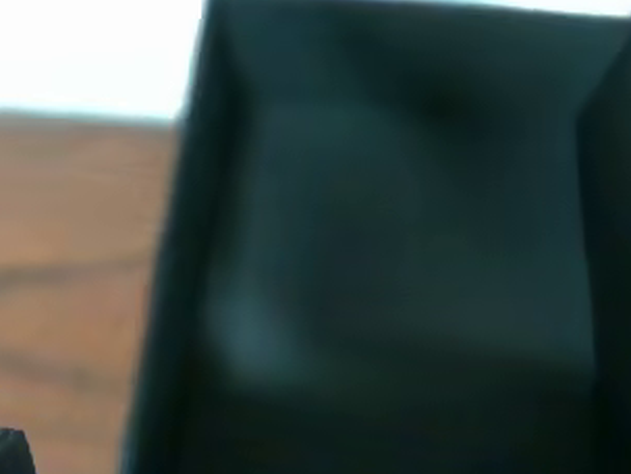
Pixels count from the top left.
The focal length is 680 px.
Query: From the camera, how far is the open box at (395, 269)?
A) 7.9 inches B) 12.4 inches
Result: B) 12.4 inches
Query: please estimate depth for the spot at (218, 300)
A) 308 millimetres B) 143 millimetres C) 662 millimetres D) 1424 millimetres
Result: A) 308 millimetres
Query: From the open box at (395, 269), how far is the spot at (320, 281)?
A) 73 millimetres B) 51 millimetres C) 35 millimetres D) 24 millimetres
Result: C) 35 millimetres
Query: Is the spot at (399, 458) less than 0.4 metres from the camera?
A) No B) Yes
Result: B) Yes
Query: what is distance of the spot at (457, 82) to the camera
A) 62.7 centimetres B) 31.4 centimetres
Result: B) 31.4 centimetres
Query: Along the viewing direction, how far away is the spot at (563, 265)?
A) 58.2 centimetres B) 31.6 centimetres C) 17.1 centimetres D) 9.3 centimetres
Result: B) 31.6 centimetres
